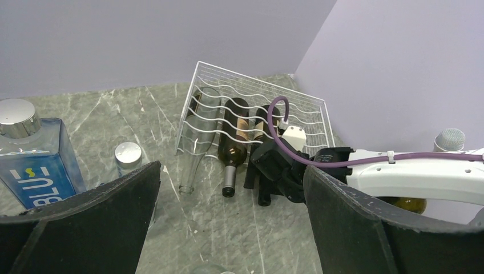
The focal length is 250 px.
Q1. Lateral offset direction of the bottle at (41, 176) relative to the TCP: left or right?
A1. left

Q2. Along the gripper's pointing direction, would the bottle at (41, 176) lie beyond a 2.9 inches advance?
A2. no

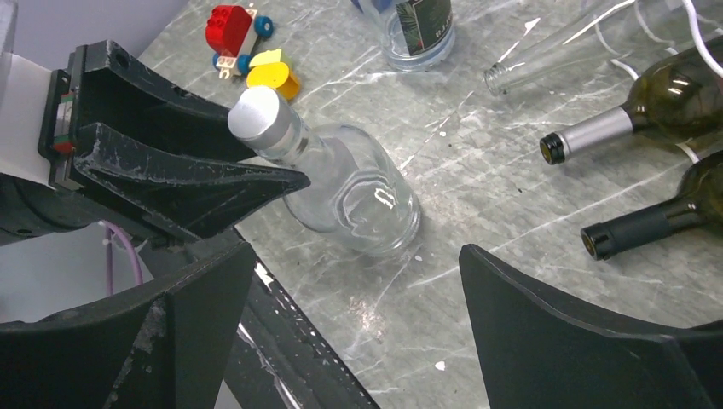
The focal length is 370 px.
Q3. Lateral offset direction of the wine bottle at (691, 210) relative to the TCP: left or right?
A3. right

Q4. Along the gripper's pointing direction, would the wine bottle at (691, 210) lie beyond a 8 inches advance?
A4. no

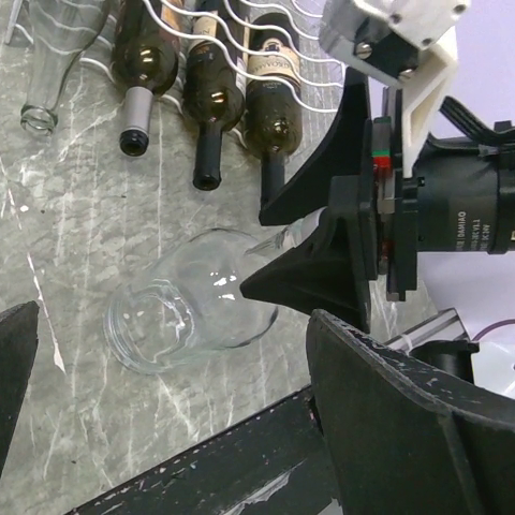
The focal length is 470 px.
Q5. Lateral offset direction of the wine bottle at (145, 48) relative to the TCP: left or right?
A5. left

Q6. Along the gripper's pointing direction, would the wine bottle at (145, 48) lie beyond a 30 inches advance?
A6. no

